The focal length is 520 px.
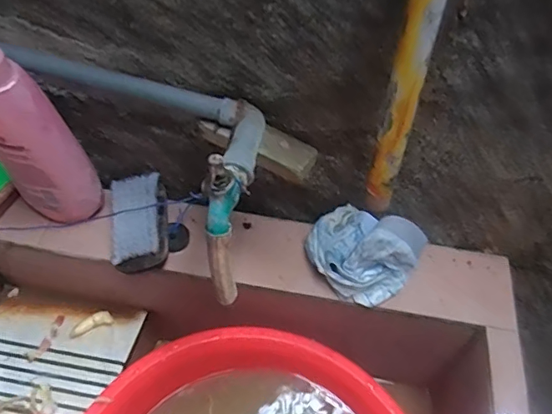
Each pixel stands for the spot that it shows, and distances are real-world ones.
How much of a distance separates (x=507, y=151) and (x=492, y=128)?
0.033m

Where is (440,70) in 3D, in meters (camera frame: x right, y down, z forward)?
(0.157, -0.131, 0.495)

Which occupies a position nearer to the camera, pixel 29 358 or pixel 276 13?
pixel 276 13

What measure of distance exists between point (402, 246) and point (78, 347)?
0.415 metres

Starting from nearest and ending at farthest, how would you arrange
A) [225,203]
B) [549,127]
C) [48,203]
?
[225,203]
[549,127]
[48,203]

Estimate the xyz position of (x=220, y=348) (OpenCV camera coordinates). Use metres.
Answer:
(-0.066, 0.170, 0.620)

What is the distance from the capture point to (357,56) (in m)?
0.476

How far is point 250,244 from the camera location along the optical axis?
2.079ft

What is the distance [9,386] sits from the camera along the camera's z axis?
60.3cm

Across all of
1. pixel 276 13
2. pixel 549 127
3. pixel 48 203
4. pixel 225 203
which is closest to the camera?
pixel 225 203

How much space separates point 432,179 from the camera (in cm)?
57.6

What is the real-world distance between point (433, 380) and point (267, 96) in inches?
18.06

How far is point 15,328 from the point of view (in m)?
0.657

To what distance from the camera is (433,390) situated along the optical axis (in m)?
0.706

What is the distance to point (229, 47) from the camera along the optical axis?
1.615ft

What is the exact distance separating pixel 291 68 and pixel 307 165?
0.316ft

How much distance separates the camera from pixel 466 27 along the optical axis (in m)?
0.461

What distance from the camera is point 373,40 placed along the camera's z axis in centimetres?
46.0

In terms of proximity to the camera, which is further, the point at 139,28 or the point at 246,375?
the point at 246,375

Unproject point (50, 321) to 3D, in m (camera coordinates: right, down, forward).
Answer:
(-0.292, 0.148, 0.668)

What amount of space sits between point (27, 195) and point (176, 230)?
173 millimetres

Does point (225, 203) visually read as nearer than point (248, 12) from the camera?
Yes

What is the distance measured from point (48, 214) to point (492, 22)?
1.692 ft
